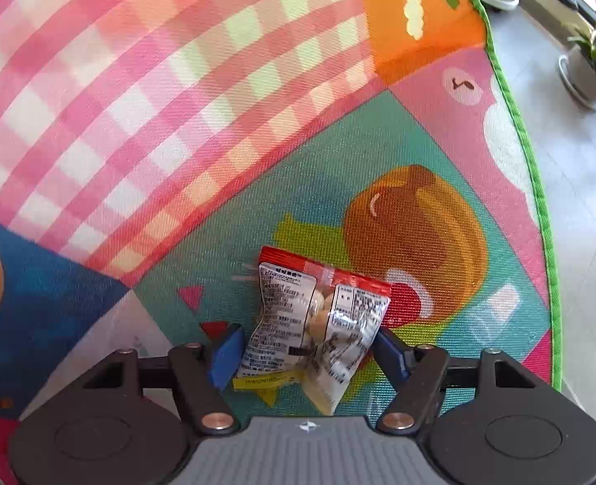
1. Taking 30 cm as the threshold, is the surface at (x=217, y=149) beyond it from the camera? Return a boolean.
False
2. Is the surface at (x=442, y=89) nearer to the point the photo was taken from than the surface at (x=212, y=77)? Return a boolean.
False
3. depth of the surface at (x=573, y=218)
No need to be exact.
16 cm.
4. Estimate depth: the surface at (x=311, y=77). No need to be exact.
15 cm.
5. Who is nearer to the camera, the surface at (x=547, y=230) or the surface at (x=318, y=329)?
The surface at (x=318, y=329).
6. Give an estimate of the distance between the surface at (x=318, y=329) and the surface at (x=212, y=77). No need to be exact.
12 cm.
